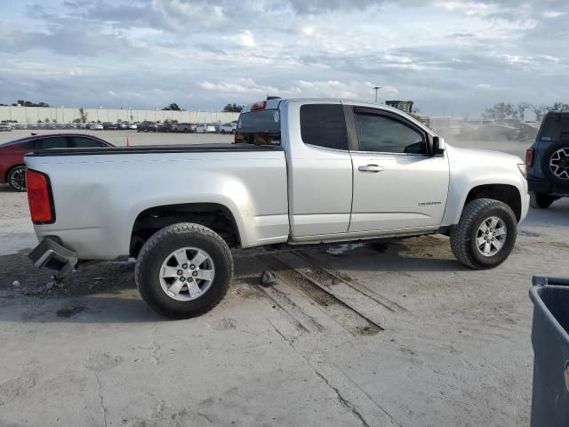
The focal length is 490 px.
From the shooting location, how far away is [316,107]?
200 inches

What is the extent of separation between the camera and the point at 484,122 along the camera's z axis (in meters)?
39.4

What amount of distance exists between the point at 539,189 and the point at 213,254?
7432 millimetres

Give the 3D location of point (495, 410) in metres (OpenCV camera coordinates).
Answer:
(1.31, 1.22, 3.06)

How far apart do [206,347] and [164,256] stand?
862 millimetres

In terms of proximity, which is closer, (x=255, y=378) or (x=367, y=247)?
(x=255, y=378)

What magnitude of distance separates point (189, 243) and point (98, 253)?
2.59 ft

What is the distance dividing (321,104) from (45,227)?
9.39 feet

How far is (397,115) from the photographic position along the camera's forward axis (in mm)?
5465

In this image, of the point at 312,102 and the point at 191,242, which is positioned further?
the point at 312,102

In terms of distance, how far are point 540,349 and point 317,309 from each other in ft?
8.80

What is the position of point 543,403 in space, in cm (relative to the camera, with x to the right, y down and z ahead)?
(112, 82, 213)

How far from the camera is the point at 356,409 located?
3.07 metres

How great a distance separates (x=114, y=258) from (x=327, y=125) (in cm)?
245

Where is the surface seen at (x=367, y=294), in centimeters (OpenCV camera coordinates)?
(85, 82, 504)

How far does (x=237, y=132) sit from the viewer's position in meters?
6.34

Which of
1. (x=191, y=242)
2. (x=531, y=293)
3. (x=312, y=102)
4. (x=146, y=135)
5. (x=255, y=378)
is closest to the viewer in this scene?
(x=531, y=293)

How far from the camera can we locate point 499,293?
508 cm

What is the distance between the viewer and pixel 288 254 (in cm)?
644

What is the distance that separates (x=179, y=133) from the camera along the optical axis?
197ft

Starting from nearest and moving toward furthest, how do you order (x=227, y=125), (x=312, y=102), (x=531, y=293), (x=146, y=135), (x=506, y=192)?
(x=531, y=293), (x=312, y=102), (x=506, y=192), (x=146, y=135), (x=227, y=125)

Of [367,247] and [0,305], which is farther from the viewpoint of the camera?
[367,247]

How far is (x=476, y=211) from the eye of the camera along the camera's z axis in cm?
557
